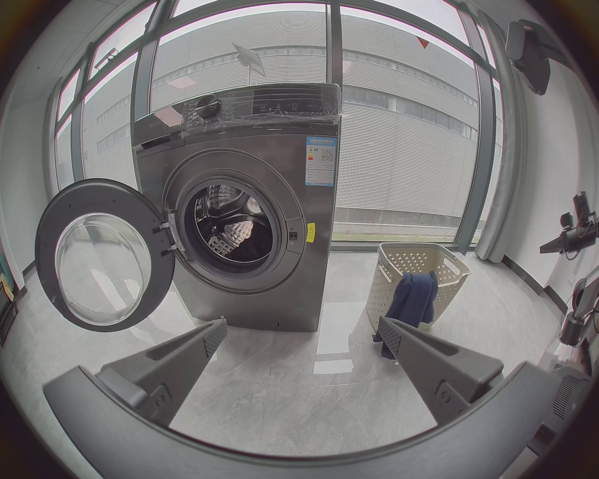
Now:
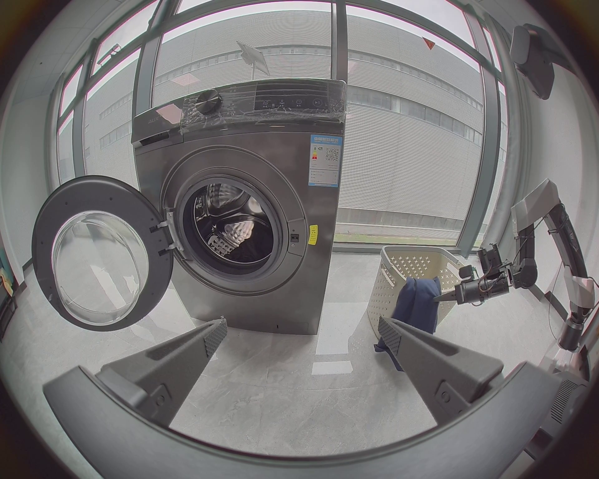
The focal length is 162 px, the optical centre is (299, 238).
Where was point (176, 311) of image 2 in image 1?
[175, 313]
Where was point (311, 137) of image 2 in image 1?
[307, 139]
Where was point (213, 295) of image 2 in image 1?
[214, 295]
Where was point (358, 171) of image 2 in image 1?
[355, 170]
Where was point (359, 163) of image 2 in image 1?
[357, 162]
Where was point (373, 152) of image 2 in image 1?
[369, 152]
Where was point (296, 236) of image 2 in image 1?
[294, 234]
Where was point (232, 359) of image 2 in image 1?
[234, 357]
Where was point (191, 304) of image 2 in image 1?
[192, 304]
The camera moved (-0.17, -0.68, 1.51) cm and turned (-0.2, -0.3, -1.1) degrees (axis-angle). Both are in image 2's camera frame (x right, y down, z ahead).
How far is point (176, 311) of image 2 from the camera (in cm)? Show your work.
Match in image 1: (175, 313)
Lens distortion: too large to triangulate
Depth by eye ≈ 66.1 cm
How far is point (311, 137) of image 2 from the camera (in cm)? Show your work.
Match in image 1: (307, 139)
Lens distortion: too large to triangulate
Depth by eye ≈ 30.2 cm
